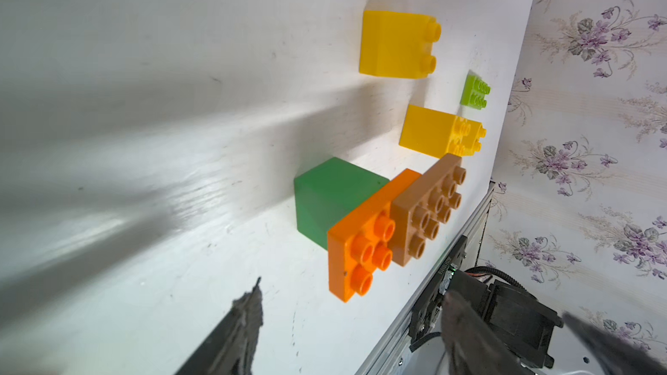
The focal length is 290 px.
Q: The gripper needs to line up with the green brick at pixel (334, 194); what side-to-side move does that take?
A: Left: 0.8 cm
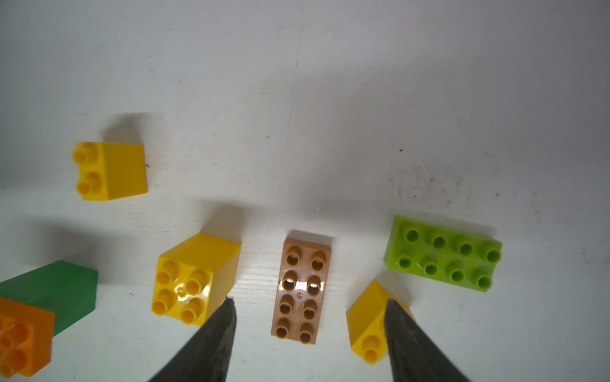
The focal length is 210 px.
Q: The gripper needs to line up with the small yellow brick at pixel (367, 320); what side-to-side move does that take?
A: Right: 3.7 cm
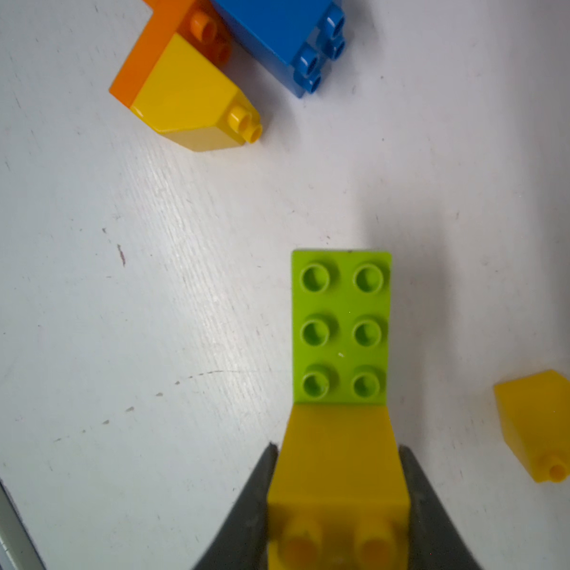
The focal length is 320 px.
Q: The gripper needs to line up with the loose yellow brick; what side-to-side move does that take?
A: Right: 9.7 cm
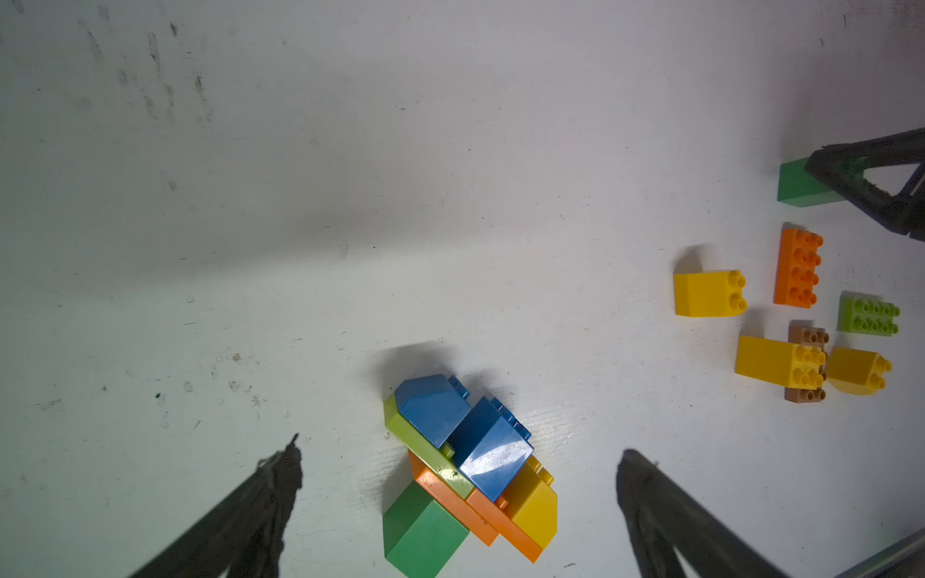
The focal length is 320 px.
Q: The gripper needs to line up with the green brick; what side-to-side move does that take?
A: Right: 29.2 cm
